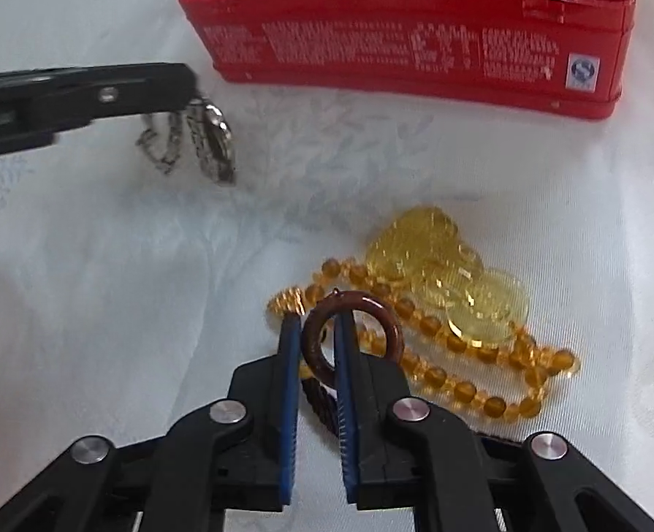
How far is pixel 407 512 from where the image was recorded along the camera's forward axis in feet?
0.460

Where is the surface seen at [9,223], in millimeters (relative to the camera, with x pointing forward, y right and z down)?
(290, -252, -25)

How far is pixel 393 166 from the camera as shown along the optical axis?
208 millimetres

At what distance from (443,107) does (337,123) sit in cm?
5.7

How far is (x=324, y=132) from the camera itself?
0.754 feet

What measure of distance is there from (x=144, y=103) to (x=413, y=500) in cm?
14.6

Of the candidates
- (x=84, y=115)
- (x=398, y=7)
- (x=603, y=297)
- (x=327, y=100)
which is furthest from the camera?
(x=327, y=100)

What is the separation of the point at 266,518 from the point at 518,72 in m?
0.219

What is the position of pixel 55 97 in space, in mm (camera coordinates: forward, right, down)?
(101, -76, -45)

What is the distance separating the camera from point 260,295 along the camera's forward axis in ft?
0.647

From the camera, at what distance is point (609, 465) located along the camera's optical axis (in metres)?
0.124

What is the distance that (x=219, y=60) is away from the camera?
10.04 inches

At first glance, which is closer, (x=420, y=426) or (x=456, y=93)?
(x=420, y=426)

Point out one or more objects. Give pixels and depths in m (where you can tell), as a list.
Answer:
- watch (202, 142)
- amber bead pendant (448, 275): 0.172 m
- tin (411, 48): 0.194 m

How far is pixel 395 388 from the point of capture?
94 millimetres

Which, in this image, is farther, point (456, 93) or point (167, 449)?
point (456, 93)

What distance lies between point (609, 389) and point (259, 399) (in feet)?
0.416

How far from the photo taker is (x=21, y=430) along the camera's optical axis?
0.658ft
